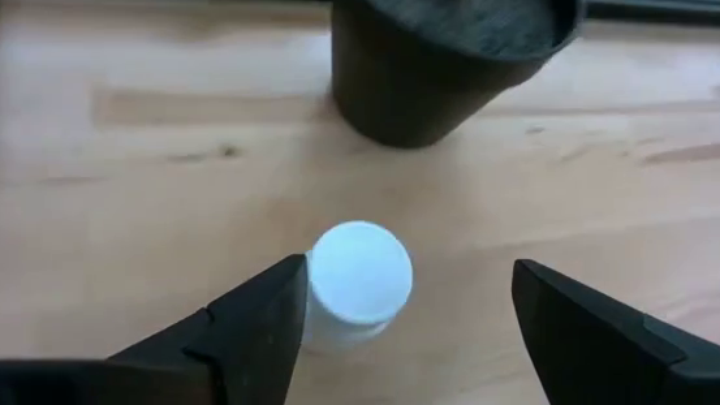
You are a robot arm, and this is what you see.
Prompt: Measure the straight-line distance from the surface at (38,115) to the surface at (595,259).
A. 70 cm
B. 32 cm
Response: B

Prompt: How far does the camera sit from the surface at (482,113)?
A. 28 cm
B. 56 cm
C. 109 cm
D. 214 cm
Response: A

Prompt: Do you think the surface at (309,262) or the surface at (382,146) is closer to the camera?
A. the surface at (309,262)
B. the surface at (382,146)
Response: A

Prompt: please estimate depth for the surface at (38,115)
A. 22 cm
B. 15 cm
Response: A

